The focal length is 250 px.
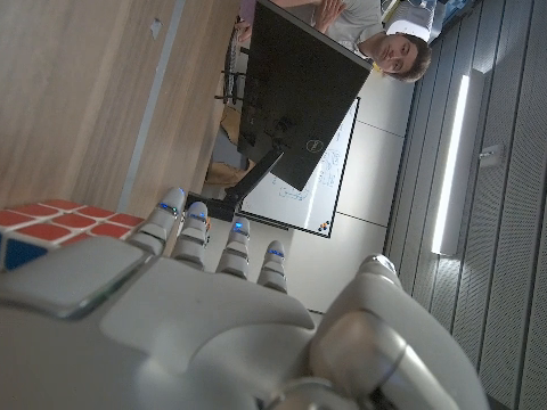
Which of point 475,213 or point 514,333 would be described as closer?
point 514,333

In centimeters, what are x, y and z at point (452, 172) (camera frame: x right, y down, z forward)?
(120.9, -20.0, 166.7)

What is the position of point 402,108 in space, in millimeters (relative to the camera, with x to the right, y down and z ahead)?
(1248, -855, 2414)

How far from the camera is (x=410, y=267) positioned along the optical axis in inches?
77.54

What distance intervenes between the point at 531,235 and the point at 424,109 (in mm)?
1382

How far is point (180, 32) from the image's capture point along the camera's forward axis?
28.8 cm

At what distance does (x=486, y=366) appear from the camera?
1.29 metres

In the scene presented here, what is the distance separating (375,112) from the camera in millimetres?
2376

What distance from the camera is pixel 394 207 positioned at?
234.1 cm

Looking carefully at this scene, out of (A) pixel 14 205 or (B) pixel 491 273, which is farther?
(B) pixel 491 273

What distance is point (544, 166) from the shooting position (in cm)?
125.7

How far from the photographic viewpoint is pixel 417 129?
89.41 inches

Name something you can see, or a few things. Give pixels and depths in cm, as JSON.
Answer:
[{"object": "cube", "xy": [14, 237], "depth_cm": 10.3}]

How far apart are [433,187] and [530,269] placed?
0.84 meters

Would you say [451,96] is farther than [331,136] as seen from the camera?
Yes

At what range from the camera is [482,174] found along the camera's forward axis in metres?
1.59

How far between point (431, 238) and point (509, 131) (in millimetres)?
774

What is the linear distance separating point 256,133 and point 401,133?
1.91 metres
